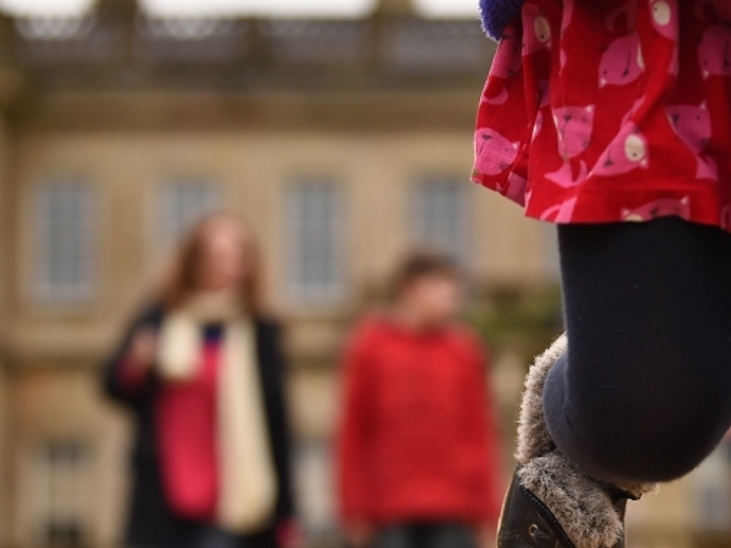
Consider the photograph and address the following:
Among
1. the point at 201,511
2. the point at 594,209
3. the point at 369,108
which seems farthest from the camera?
the point at 369,108

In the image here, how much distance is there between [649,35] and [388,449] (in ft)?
24.8

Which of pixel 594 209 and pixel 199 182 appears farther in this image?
pixel 199 182

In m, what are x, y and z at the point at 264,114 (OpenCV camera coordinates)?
(-1.61, -2.55, 37.16)

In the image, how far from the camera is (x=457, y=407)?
35.0 ft

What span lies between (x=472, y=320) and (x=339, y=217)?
36.2 feet

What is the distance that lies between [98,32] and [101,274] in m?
3.96

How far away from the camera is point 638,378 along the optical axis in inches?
117

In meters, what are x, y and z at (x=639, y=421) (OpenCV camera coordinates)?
(0.36, 0.19, 3.00)

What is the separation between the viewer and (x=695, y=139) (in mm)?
2991

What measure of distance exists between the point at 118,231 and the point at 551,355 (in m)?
34.0

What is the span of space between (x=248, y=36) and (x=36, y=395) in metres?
6.66

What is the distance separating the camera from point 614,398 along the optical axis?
3011 millimetres

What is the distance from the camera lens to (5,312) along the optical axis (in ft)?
121

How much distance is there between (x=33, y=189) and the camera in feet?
122

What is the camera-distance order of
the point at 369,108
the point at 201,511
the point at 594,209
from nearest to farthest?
1. the point at 594,209
2. the point at 201,511
3. the point at 369,108

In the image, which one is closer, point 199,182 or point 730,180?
point 730,180

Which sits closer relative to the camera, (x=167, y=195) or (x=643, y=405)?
(x=643, y=405)

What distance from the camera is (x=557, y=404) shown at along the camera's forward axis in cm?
330

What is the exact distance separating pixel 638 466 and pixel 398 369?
7768mm

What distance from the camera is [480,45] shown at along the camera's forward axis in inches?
1468

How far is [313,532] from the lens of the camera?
35582 mm

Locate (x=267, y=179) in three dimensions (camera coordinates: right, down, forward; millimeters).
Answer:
(-1566, -1512, 37102)
